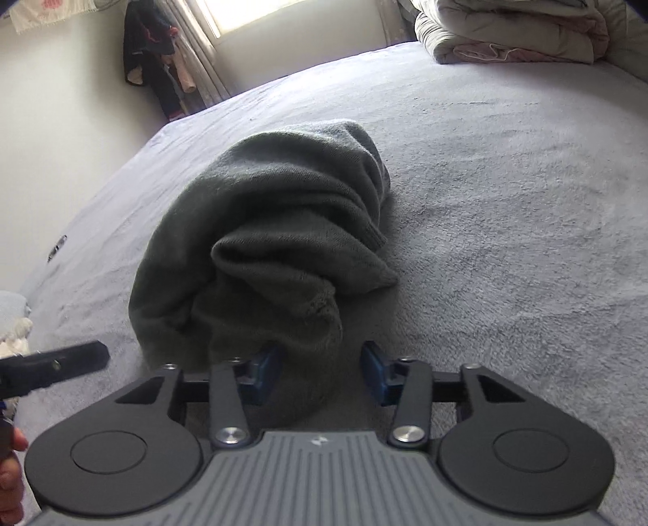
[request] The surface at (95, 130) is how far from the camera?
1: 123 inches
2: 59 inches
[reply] 2
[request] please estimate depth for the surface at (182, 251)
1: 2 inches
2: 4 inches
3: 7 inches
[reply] 3
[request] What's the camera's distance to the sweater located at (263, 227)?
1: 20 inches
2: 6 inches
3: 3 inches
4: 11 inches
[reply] 2
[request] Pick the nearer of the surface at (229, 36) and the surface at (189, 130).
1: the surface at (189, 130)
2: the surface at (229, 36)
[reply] 1
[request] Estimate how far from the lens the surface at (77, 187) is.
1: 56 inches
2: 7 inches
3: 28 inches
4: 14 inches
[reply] 1
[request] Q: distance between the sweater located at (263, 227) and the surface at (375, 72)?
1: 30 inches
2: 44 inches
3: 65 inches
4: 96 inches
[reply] 1
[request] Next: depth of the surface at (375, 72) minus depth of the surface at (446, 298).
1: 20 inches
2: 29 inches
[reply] 1
